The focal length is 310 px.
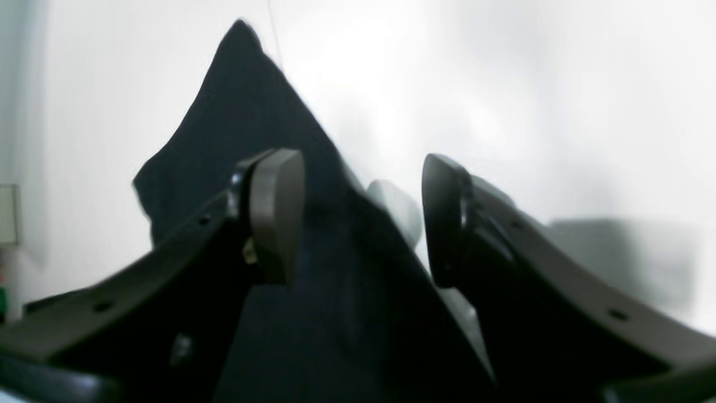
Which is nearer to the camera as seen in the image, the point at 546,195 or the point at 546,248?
the point at 546,248

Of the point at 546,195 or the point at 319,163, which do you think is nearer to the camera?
the point at 546,195

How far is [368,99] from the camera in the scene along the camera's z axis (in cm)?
16.5

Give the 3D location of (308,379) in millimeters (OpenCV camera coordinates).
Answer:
(-29, 105, 181)

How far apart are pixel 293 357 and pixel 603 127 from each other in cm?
19.4

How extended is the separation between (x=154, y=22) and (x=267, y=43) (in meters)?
0.16

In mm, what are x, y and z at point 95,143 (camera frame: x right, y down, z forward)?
(-293, -65, 340)

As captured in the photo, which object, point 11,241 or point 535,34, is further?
point 11,241

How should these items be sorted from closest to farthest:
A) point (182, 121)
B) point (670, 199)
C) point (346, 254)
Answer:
point (670, 199) < point (346, 254) < point (182, 121)

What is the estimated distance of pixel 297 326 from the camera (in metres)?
0.18

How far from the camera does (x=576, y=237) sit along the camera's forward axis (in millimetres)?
118

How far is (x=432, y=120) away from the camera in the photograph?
14.7 cm

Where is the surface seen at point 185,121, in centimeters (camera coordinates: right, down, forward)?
(-13.9, -6.5, 24.8)

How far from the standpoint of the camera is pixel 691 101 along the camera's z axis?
101 millimetres

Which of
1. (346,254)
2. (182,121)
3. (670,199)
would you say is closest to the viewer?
(670,199)

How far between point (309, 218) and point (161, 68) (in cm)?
21.6

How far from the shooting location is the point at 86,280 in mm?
345

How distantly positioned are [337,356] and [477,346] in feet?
0.25

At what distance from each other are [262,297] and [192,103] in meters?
0.16

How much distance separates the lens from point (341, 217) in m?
0.17

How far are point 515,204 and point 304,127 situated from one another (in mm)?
122

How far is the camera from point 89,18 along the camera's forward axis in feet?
1.17

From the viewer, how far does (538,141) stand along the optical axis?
0.409 ft
